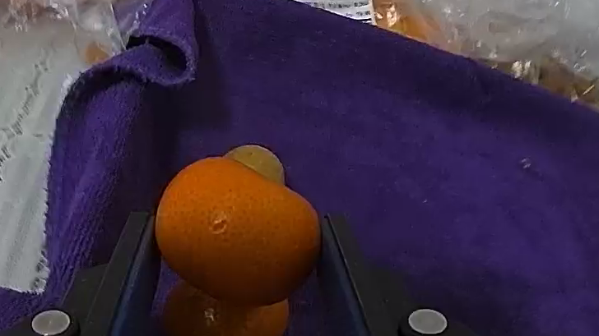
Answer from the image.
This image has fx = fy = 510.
- Can you estimate how wide the large orange @ (234, 233) actually is (cm)?
- 4 cm
- Which is closer: the purple towel @ (471, 181), the large orange @ (234, 233)?
- The large orange
